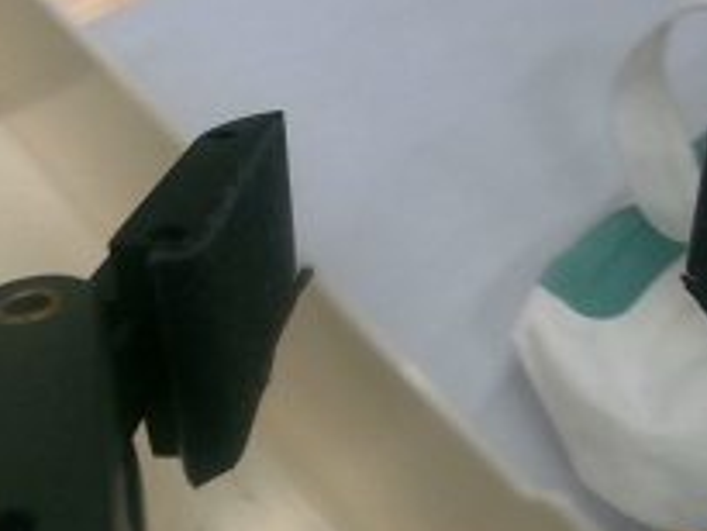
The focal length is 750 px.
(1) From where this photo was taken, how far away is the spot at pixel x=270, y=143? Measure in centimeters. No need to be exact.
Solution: Estimated at 10 centimeters.
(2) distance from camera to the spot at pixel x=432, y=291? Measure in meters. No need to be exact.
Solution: Its depth is about 0.27 meters.
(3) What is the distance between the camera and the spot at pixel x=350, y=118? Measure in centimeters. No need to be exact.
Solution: I'd estimate 32 centimeters.
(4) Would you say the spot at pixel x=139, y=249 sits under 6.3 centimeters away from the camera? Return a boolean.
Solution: false
